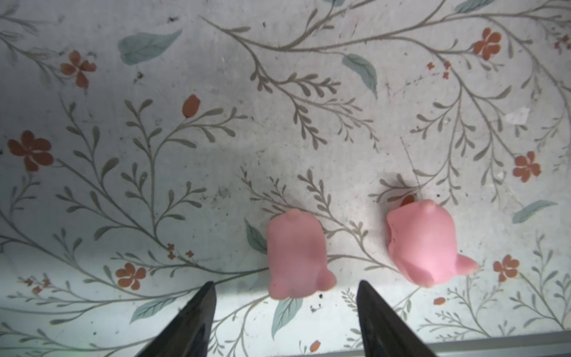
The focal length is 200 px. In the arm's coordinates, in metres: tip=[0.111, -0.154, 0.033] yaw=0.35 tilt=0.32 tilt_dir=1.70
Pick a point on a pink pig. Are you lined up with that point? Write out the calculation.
Pink pig: pixel (300, 273)
Spot straight below the gripper: (284, 292)
Error right in the picture ≈ 0.008 m
Error up in the picture ≈ 0.008 m
Picture right, in the arm's axes = (cos(yaw), sin(yaw)) = (cos(0.35), sin(0.35)) = (0.939, 0.343)
Picture up, in the arm's axes = (-sin(yaw), cos(yaw)) = (-0.343, 0.939)
Move = error right × picture right + error up × picture up = 0.008 × (0.939, 0.343) + 0.008 × (-0.343, 0.939) = (0.005, 0.010) m
Target = tip + move = (0.111, -0.154) + (0.005, 0.010) = (0.116, -0.144) m
Distance to move = √(0.005² + 0.010²) = 0.011 m
Lined up (within 0.02 m)? 0.011 < 0.02, so yes
